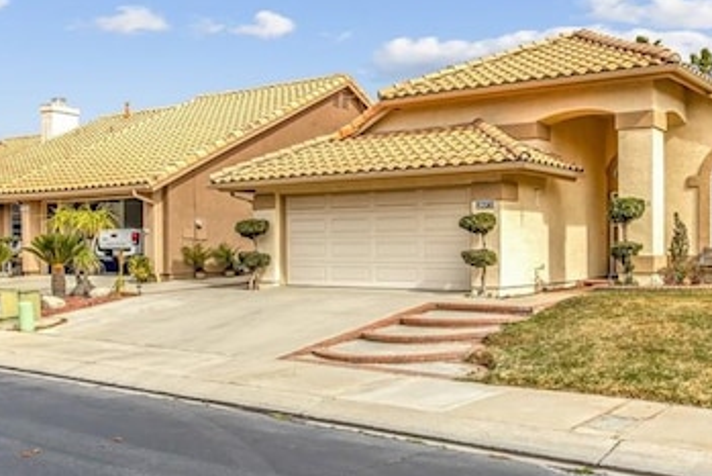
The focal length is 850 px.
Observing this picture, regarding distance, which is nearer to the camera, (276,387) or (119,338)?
(276,387)

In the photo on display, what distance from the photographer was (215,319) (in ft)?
55.2

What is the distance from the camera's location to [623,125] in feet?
59.0

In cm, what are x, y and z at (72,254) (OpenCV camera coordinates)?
(-680, 40, 2071)

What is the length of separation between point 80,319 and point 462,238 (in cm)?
835

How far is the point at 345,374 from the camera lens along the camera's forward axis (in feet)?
38.8

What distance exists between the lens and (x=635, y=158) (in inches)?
703

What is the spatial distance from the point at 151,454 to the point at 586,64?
1391 centimetres

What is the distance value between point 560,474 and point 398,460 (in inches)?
56.4

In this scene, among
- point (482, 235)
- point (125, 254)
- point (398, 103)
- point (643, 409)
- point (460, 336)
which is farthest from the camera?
point (125, 254)

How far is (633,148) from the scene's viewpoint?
1785 centimetres

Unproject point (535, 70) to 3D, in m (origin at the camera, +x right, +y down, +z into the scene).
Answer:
(4.08, -3.79, 19.18)

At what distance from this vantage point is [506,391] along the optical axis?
10474 millimetres

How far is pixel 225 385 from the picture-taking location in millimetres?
11289

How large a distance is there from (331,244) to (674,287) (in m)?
7.84

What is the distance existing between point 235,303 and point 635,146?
363 inches

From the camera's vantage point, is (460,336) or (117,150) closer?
(460,336)

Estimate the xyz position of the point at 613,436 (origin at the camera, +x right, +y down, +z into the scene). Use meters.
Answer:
(2.51, 1.93, 8.19)

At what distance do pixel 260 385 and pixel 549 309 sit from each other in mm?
5895

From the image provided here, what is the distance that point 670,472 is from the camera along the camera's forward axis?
7.10 metres

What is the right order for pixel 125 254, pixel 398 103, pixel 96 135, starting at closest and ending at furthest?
1. pixel 398 103
2. pixel 125 254
3. pixel 96 135

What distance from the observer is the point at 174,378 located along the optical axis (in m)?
11.9

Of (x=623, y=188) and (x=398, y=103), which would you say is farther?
(x=398, y=103)
